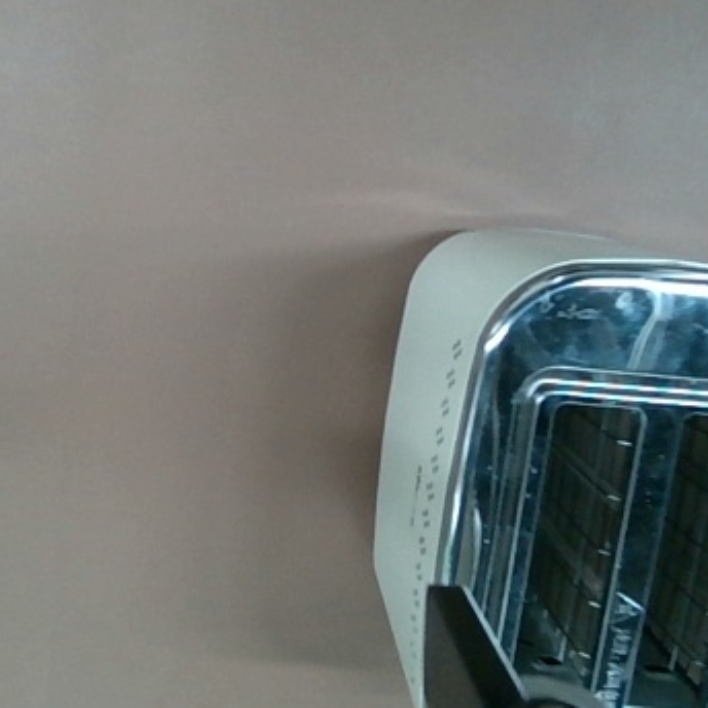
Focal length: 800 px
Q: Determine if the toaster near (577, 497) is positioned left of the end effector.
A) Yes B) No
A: B)
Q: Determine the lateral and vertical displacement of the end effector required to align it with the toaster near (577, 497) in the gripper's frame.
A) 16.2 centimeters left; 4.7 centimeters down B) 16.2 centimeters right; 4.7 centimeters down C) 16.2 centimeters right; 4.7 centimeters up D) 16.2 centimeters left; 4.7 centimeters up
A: B)
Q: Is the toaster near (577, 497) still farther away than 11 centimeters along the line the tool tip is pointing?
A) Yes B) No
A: A)
